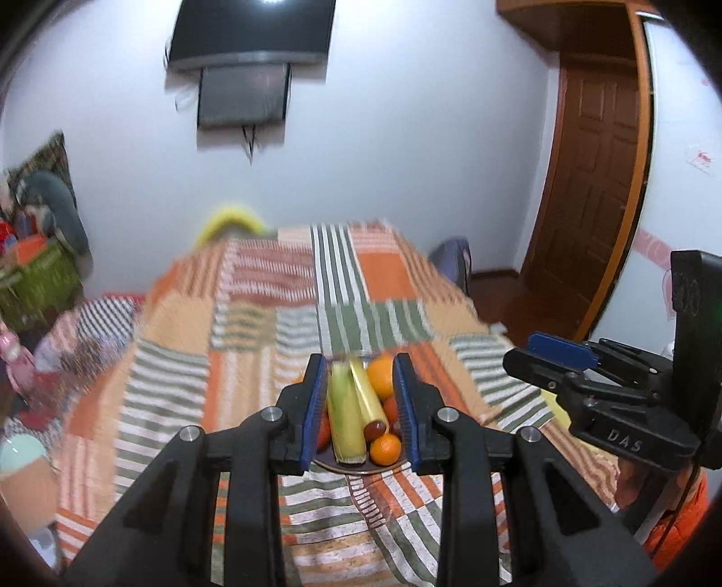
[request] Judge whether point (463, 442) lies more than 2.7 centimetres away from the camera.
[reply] Yes.
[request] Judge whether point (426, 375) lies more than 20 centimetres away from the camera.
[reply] Yes.
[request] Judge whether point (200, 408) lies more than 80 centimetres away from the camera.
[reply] No.
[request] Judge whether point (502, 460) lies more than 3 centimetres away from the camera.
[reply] Yes.
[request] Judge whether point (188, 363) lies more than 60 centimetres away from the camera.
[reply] No.
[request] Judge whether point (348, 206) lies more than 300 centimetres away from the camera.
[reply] No.
